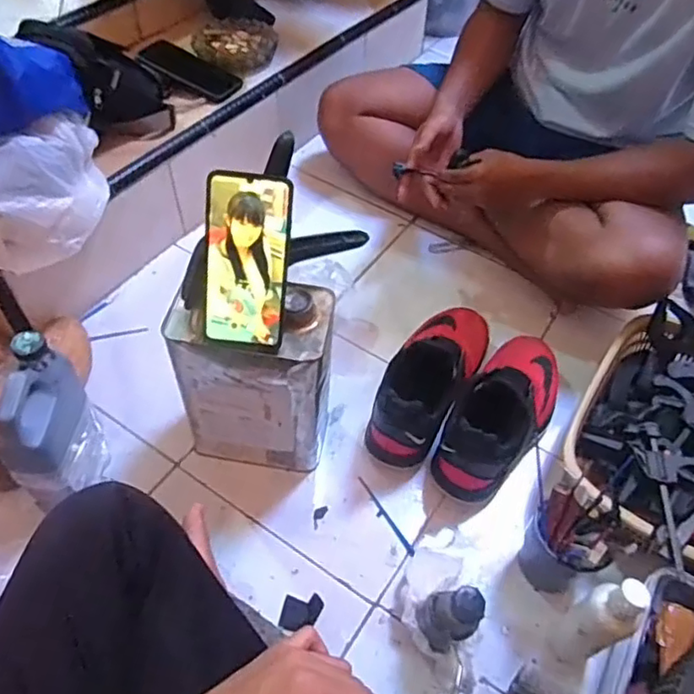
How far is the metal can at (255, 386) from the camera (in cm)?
71.1
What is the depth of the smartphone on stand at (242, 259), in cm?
58.1
